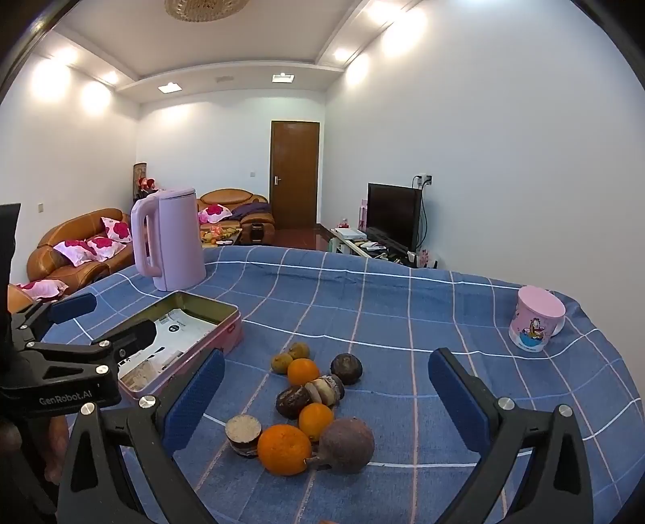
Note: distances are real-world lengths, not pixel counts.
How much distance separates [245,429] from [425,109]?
2043 millimetres

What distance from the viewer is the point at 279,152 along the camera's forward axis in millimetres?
3939

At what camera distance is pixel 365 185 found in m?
2.610

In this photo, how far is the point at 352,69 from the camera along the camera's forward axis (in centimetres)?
250.1

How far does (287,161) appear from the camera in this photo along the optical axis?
4045mm

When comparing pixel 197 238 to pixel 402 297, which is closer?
pixel 402 297

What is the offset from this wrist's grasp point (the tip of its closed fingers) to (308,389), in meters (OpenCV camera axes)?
(-0.018, 0.077, 0.103)

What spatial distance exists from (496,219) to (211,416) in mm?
1402

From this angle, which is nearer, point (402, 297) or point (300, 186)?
point (402, 297)

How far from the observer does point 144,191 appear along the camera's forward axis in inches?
120.12

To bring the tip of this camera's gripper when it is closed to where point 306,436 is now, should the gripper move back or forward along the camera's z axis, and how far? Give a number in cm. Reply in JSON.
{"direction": "forward", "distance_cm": 5.0}

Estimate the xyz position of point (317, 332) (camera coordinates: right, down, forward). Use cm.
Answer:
(-1.2, 8.3, 37.0)

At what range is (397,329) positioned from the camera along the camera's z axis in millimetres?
382

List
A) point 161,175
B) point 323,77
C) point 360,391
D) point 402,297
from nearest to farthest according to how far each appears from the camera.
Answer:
point 360,391 < point 402,297 < point 323,77 < point 161,175

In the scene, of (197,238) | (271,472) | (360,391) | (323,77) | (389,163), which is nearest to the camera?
(271,472)

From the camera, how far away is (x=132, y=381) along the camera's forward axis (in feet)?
0.737

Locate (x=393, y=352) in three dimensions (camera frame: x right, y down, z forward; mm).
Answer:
(96, 105, 330)

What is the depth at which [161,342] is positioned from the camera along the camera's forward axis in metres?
0.309

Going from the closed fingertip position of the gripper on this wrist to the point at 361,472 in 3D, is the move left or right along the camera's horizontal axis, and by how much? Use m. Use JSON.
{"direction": "right", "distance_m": 0.031}

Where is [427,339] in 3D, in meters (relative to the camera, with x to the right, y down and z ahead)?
(0.159, 0.097, 0.355)

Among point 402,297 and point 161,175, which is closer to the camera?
point 402,297

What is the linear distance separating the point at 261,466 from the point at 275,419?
2.27 inches

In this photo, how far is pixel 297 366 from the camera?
0.864ft

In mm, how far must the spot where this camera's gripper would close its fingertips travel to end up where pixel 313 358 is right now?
198

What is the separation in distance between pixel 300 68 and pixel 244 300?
3.896 meters

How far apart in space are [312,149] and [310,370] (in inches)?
178.57

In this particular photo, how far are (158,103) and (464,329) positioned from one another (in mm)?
5258
